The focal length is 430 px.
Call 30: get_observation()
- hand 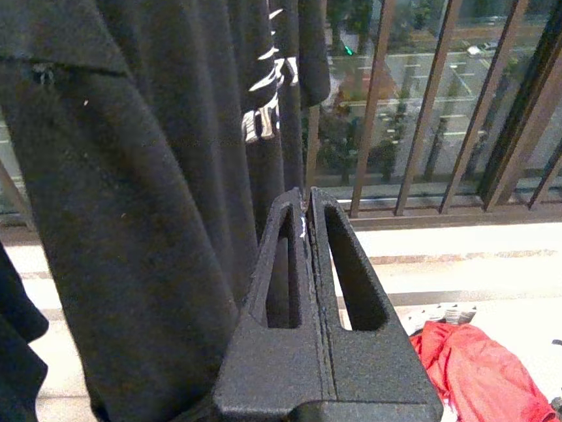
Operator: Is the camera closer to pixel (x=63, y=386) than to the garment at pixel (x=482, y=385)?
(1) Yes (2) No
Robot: 2
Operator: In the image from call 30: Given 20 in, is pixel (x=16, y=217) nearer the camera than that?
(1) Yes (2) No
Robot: 2
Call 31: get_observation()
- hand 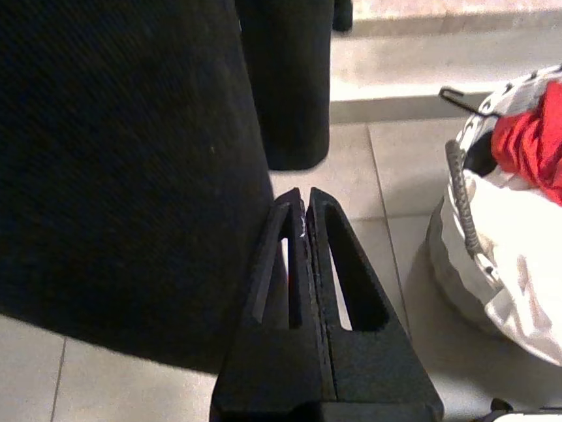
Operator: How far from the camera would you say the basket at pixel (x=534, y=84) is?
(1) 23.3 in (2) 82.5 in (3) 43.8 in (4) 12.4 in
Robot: 1
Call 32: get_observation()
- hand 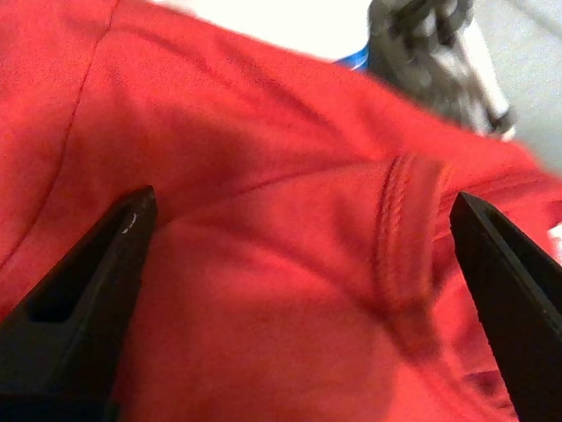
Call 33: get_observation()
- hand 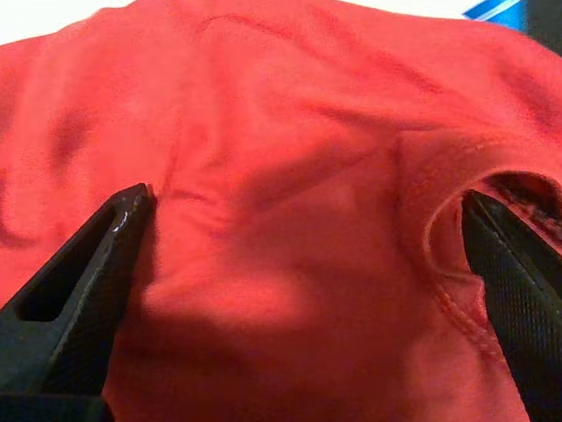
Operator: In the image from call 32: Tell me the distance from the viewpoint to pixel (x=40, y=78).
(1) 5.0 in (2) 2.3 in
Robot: 1
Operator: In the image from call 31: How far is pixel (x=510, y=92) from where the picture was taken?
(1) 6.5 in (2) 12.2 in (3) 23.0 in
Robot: 3
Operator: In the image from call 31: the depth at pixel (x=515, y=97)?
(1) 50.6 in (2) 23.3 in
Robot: 2
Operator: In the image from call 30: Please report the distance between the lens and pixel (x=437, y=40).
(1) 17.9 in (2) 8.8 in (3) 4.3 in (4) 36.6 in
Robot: 4
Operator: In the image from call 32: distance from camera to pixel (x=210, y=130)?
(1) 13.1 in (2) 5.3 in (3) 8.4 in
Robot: 2
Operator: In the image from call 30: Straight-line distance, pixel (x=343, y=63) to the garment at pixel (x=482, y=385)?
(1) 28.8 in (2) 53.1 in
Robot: 1
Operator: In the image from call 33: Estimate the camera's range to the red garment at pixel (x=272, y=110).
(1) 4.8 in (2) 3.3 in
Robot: 1
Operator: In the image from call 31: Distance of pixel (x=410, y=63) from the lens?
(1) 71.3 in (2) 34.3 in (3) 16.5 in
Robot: 2
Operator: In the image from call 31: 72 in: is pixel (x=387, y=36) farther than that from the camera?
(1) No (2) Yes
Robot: 1
